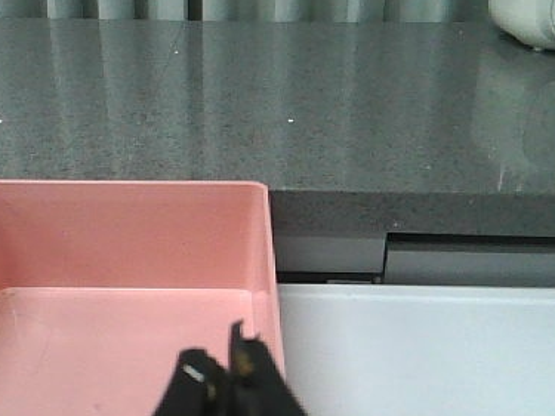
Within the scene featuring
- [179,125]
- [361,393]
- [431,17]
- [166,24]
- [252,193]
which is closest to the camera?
[361,393]

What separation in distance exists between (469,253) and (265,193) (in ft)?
0.654

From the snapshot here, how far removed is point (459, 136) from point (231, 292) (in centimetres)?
27.9

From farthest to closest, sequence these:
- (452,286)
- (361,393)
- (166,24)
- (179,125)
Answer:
(166,24)
(179,125)
(452,286)
(361,393)

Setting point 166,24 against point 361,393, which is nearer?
point 361,393

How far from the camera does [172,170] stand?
2.081 ft

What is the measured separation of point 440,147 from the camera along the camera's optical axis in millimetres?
706

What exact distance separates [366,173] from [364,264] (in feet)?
0.265

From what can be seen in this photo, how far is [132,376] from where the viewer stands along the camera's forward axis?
523mm

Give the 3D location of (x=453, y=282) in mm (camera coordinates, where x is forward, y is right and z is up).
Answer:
(668, 155, -66)

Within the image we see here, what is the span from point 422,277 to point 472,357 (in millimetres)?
108

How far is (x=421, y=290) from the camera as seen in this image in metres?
0.648

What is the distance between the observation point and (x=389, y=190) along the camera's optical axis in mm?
616

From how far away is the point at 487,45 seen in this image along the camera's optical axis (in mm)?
1048

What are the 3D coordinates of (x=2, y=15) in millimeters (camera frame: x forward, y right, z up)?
(1150, -446, 312)

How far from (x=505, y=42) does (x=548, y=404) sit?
65.6cm

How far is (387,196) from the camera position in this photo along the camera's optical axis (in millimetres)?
616

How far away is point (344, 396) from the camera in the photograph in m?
0.525

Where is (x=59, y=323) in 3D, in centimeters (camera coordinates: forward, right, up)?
(57.4, -17.4, -9.3)

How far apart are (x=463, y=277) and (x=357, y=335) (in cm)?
13.4

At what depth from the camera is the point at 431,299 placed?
2.090ft

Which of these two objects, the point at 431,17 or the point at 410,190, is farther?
the point at 431,17

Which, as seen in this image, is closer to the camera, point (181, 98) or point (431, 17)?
point (181, 98)
